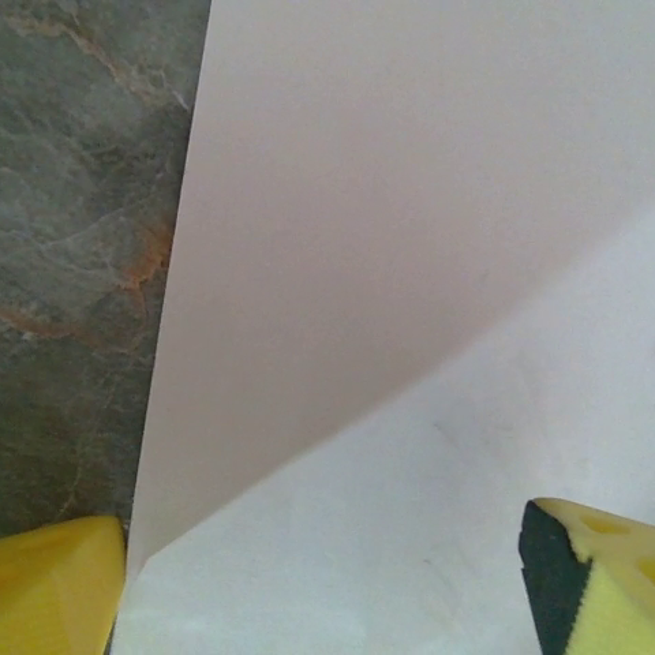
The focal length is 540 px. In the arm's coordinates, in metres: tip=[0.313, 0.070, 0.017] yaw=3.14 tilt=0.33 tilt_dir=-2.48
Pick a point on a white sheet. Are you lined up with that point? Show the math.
White sheet: pixel (429, 519)
Going straight down, the gripper lands at: (309, 504)
Gap right in the picture: about 0.024 m
Gap up in the picture: about -0.007 m
Picture right, in the arm's axes = (cos(yaw), sin(yaw)) = (cos(3.14), sin(3.14)) = (-1.000, 0.002)
Picture up, in the arm's axes = (-sin(yaw), cos(yaw)) = (-0.002, -1.000)
Move = gap right * picture right + gap up * picture up = 0.024 * (-1.000, 0.002) + (-0.007) * (-0.002, -1.000) = (-0.024, 0.007) m
Target = tip + move = (0.313, 0.070) + (-0.024, 0.007) = (0.289, 0.077) m
Distance to move = sqrt((-0.024)^2 + 0.007^2) = 0.025 m
Lined up (within 0.02 m)? 0.025 >= 0.02, so no
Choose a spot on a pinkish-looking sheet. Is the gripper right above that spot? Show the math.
Pinkish-looking sheet: pixel (401, 205)
Going straight down, the gripper lands at: (309, 504)
Gap right in the picture: about 0.017 m
Gap up in the picture: about 0.054 m
Picture right, in the arm's axes = (cos(yaw), sin(yaw)) = (cos(3.14), sin(3.14)) = (-1.000, 0.002)
Picture up, in the arm's axes = (-sin(yaw), cos(yaw)) = (-0.002, -1.000)
Move = gap right * picture right + gap up * picture up = 0.017 * (-1.000, 0.002) + 0.054 * (-0.002, -1.000) = (-0.017, -0.054) m
Target = tip + move = (0.313, 0.070) + (-0.017, -0.054) = (0.296, 0.016) m
Distance to move = sqrt((-0.017)^2 + (-0.054)^2) = 0.057 m
Lined up (within 0.02 m)? 0.057 >= 0.02, so no
